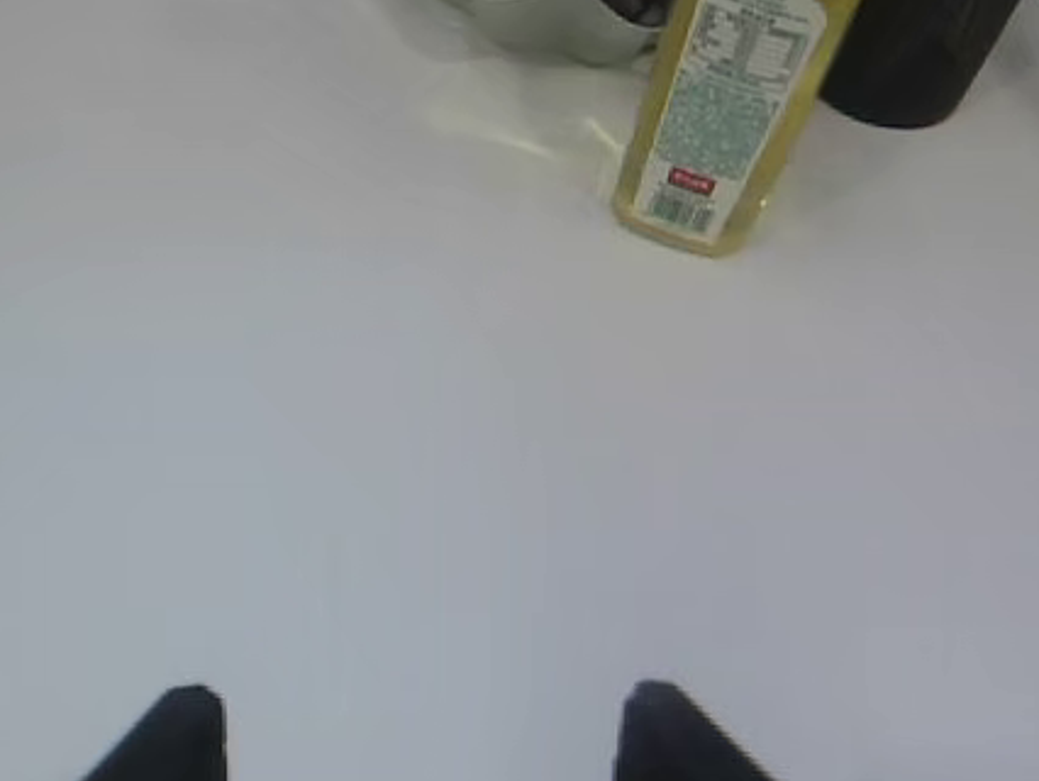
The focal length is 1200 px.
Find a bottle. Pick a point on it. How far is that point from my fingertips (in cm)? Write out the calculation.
Where the fingertips would meet: pixel (423, 766), depth ≈ 12.0 cm
Bottle: pixel (737, 79), depth ≈ 43.4 cm
Ahead = object depth - fingertip depth = 43.4 - 12.0 = 31.4 cm
Right of the fingertips ≈ 11.9 cm
Down from the fingertips ≈ -16.5 cm
Straight-line distance = sqrt(ahead^2 + right^2 + down^2) = sqrt(31.4^2 + 11.9^2 + (-16.5)^2) = 37.4 cm
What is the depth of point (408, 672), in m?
0.383
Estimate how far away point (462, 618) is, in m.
0.395
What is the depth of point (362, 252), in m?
0.487
